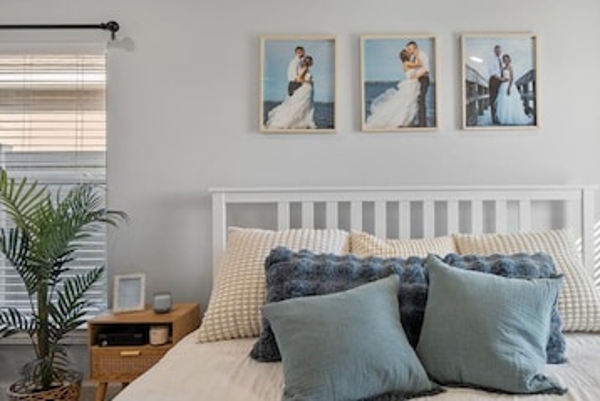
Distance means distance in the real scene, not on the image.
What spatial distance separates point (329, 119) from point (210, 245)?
0.96 metres

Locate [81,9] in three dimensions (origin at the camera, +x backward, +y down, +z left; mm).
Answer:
(-2921, -1060, 1171)

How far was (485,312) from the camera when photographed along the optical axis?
1524 millimetres

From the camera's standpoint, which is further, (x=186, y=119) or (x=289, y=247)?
(x=186, y=119)

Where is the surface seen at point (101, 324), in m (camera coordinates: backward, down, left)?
(-2.62, 0.59, 0.93)

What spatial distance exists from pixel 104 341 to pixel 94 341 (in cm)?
5

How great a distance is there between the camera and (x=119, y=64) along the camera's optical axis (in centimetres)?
291

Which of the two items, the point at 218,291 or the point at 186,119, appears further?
the point at 186,119

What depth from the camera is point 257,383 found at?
1.65 meters

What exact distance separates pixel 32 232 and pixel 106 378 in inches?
30.4

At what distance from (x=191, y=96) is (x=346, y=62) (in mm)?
872

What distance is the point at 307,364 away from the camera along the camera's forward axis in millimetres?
1474

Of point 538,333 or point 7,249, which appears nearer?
point 538,333

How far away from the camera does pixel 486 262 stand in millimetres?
1784

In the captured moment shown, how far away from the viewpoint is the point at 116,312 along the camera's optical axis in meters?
2.71

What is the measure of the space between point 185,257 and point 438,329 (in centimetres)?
170

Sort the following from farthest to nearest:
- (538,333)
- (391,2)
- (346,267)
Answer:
(391,2), (346,267), (538,333)

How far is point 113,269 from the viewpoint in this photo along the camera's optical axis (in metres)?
2.96

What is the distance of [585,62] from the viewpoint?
2.45 metres

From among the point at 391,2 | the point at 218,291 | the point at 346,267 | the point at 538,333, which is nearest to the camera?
the point at 538,333

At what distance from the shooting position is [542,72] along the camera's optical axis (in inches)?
97.9

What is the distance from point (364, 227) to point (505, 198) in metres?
0.77

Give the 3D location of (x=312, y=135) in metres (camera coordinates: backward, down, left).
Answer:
(-2.72, -0.36, -0.08)
